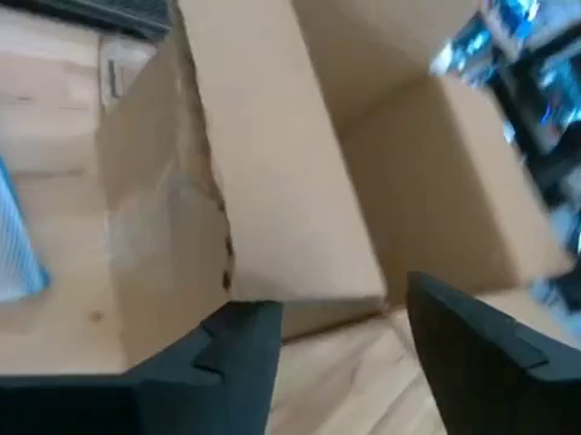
the surface at (433, 301) distance to camera ... 3.3 inches
d(the surface at (101, 54), the surface at (95, 300)) ... 11.5 inches
nearer of the surface at (101, 54) and the surface at (5, 112) ... the surface at (5, 112)
